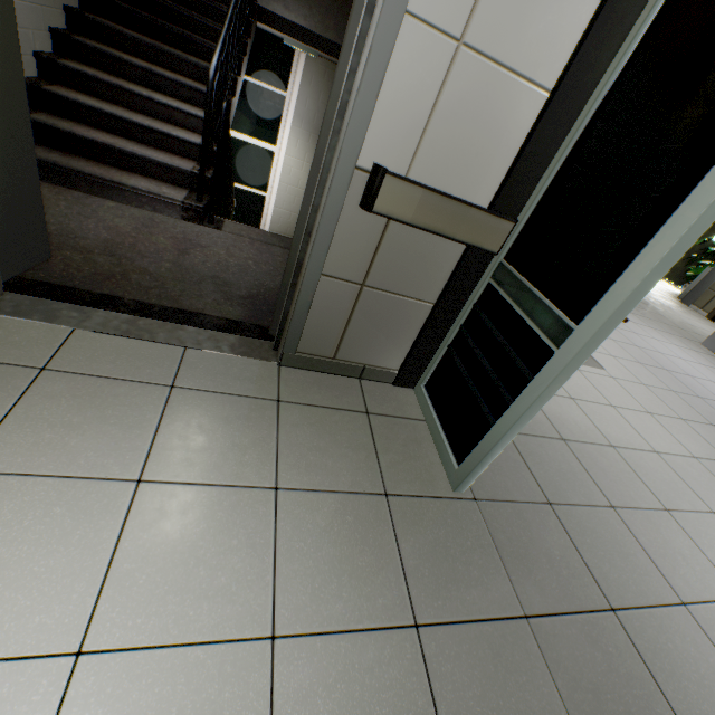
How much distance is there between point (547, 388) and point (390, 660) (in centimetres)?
109

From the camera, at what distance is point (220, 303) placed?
2340mm

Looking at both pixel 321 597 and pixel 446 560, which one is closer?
pixel 321 597

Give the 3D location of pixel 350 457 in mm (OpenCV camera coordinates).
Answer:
(-35, 484, 1731)

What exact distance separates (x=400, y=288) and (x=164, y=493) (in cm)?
139

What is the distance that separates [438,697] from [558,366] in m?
1.17

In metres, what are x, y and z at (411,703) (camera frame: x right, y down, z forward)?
(0.16, 1.05, 1.08)

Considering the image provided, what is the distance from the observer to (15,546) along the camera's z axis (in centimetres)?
104

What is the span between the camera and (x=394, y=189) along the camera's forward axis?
1519 mm

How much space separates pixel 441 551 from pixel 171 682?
3.35ft

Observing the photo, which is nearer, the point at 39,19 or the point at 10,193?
the point at 10,193

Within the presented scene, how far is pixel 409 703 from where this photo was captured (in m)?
1.08

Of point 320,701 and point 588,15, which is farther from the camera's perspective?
point 588,15

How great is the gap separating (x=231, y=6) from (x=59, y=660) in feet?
13.5

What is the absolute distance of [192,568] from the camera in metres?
1.16

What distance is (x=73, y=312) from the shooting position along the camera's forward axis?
1.83 m

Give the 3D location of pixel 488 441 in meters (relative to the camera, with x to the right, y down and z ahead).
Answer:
(0.59, 0.38, 1.62)

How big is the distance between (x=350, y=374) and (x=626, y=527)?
1.80m

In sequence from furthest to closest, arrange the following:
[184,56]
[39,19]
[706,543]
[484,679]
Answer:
[184,56]
[39,19]
[706,543]
[484,679]

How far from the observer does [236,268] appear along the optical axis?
2.77 m

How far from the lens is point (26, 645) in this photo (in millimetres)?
906

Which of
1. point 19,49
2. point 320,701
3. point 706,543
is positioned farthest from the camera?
point 706,543

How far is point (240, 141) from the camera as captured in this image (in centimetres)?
673
